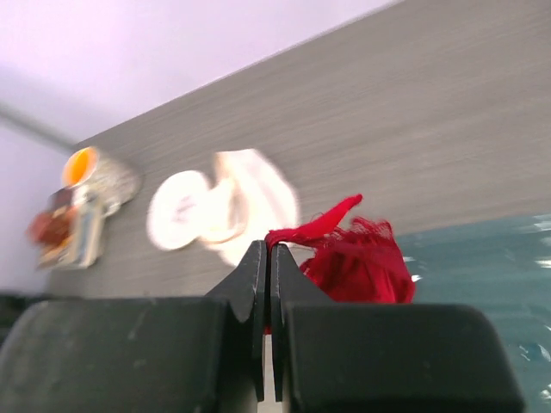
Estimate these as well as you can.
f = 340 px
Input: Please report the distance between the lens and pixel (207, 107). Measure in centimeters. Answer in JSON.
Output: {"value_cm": 73}
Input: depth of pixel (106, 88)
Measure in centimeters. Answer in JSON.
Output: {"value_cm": 76}
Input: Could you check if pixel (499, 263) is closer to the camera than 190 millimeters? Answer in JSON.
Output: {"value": false}
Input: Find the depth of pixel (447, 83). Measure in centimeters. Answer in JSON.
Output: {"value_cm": 49}
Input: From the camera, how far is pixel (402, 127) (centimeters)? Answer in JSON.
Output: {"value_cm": 50}
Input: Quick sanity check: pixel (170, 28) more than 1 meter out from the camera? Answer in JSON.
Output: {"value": false}
